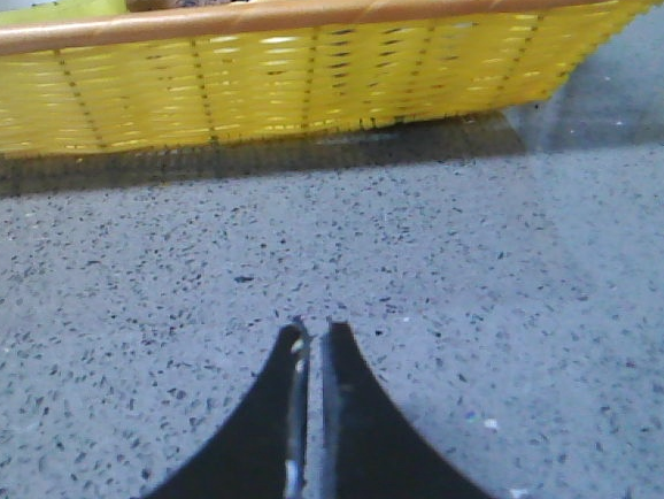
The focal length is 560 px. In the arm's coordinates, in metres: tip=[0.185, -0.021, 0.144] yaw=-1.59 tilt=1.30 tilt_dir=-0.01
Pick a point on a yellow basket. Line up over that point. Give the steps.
Yellow basket: pixel (344, 62)
Spot straight below the gripper: (321, 467)
Offset right in the picture ≈ 0.016 m
Offset up in the picture ≈ 0.124 m
Picture right, in the arm's axes = (cos(yaw), sin(yaw)) = (cos(-1.59), sin(-1.59)) = (-0.019, -1.000)
Picture up, in the arm's axes = (-sin(yaw), cos(yaw)) = (1.000, -0.019)
Move = offset right × picture right + offset up × picture up = 0.016 × (-0.019, -1.000) + 0.124 × (1.000, -0.019) = (0.124, -0.018) m
Goal = tip + move = (0.185, -0.021) + (0.124, -0.018) = (0.309, -0.039) m
Length of the move = √(0.124² + (-0.018)²) = 0.125 m
Lined up already (within 0.02 m)? 0.125 ≥ 0.02, so no
